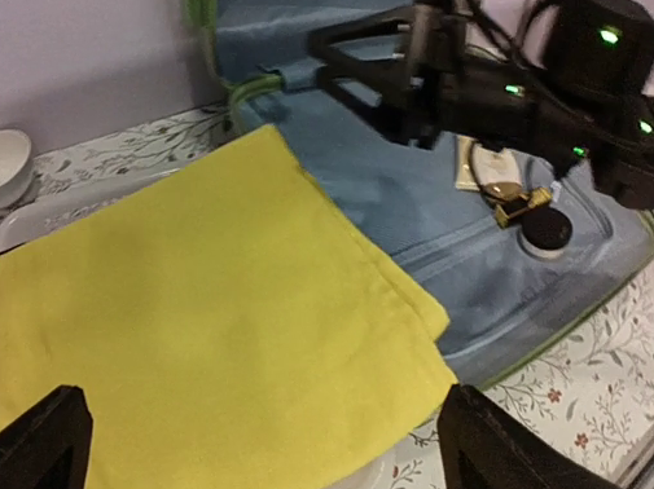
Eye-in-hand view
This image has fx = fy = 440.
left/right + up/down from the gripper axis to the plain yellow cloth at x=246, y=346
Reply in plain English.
You'd move 13 mm left and 123 mm down.
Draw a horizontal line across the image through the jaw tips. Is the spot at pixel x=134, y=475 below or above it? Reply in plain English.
The spot at pixel x=134, y=475 appears below the jaw tips in the image.
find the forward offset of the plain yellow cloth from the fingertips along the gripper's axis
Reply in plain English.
144 mm ahead.
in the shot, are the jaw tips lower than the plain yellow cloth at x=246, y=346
Yes.
